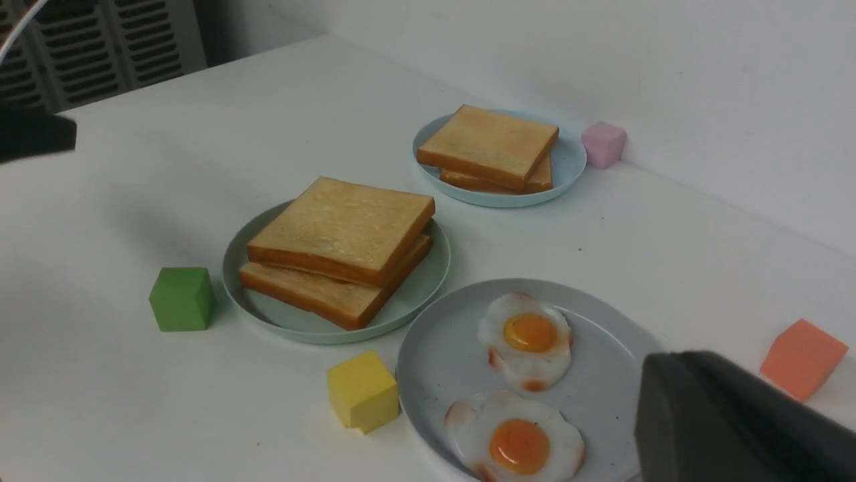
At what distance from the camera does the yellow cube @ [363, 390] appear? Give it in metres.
0.38 m.
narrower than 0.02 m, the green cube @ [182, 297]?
No.
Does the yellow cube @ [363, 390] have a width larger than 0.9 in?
Yes.
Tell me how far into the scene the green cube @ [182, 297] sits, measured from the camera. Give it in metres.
0.44 m.
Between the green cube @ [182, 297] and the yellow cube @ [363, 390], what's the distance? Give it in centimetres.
16 cm.
